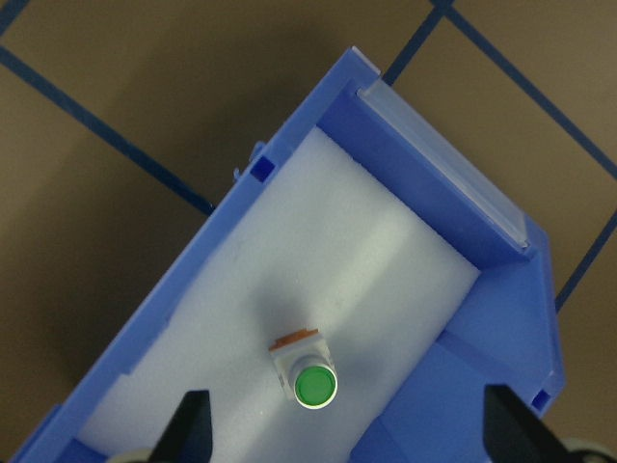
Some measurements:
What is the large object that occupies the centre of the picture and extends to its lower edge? It is a blue plastic bin with a pale lining on its floor.
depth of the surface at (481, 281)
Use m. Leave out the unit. 0.361
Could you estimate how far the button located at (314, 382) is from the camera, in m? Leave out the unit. 0.302
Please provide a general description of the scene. A blue bin with a whitish floor rests on a brown surface crossed by dark blue lines. Inside it lies a small, pale component with a round green top and an orange-brown part at its other end. Dark gripper fingers are visible at the lower edge of the picture.
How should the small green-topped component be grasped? Gently, by its pale sides.
